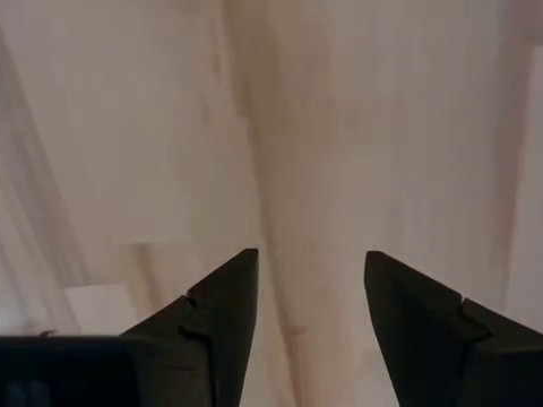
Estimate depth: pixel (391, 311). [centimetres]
8.5 centimetres.
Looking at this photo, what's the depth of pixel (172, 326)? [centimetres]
6.4 centimetres.
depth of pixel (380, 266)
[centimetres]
9.3 centimetres.
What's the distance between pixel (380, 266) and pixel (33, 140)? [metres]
0.195 metres.
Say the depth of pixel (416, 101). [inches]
7.1 inches.
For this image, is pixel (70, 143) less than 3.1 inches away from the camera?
Nope.
